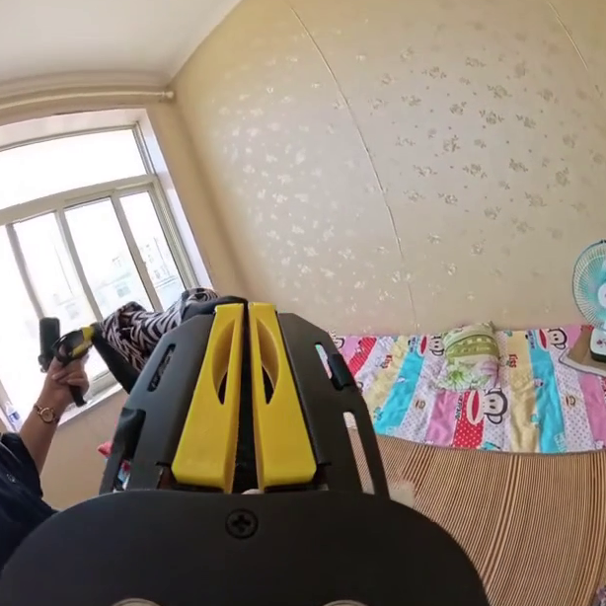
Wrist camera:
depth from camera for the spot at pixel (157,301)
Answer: 72.2 in
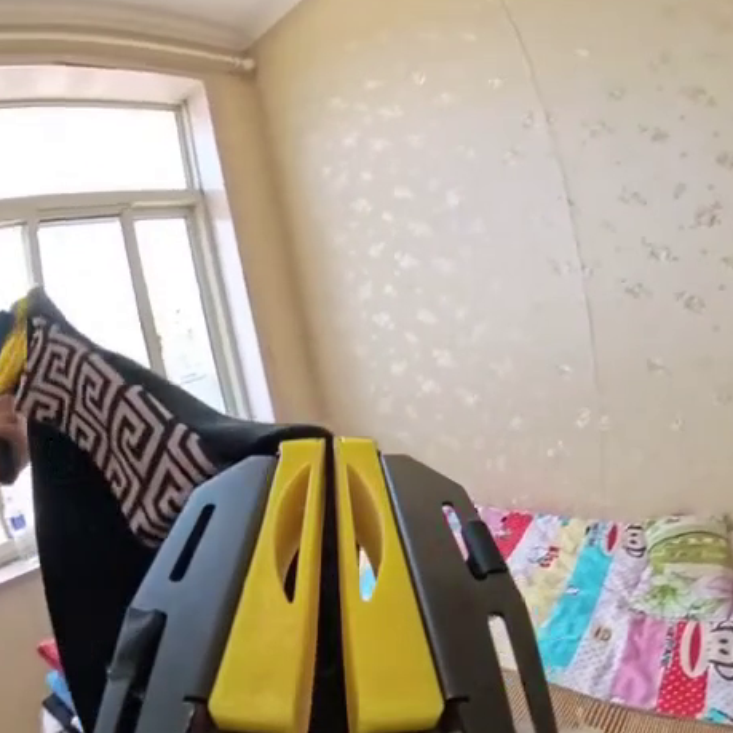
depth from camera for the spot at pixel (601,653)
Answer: 32.1 in
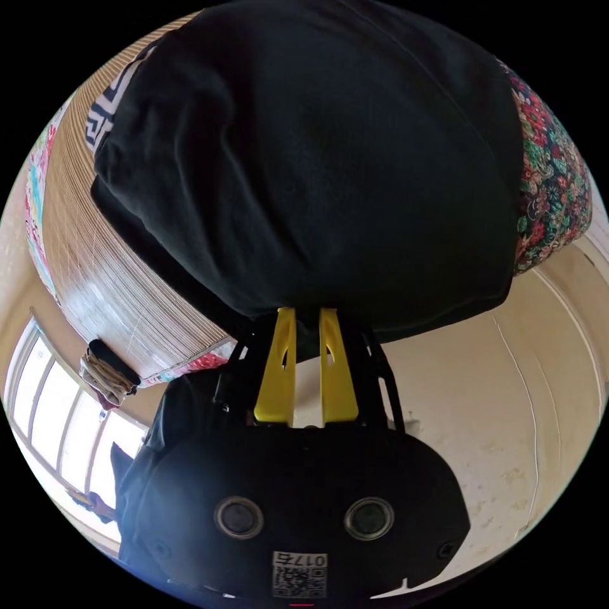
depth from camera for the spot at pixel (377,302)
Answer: 4.3 in
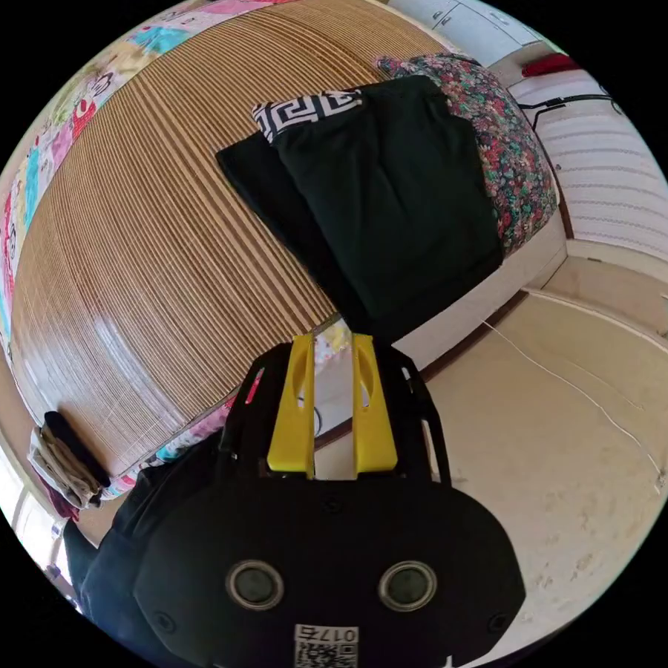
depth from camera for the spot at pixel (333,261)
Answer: 8.0 in
